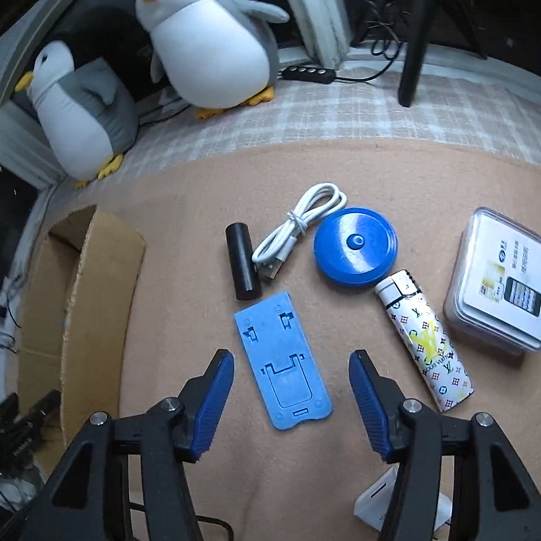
Moving the box @ x=80, y=290 horizontally to reach the patterned lighter @ x=426, y=341: right or left?
Answer:
Right
In this gripper camera view, is the round blue disc @ x=355, y=241 too wide to fit between fingers that open to 8 cm? Reply YES or NO.
Answer:
NO
where is the box @ x=80, y=290 relative to the round blue disc @ x=355, y=241 in camera left/right, up/down, forward/back terms? (in centimetres)
Answer:
19.0 cm left, 2.9 cm down, 0.7 cm back
To reach the patterned lighter @ x=426, y=341, which vertical direction in the picture must the round blue disc @ x=355, y=241 travel?
Answer:
Down
how far and which way, in camera directions (left/right, up/down, forward/back), is the box @ x=80, y=290 from the black cylinder @ x=239, y=245? (in centimetres)
Answer:
11.8 cm left, 3.0 cm down, 2.7 cm back
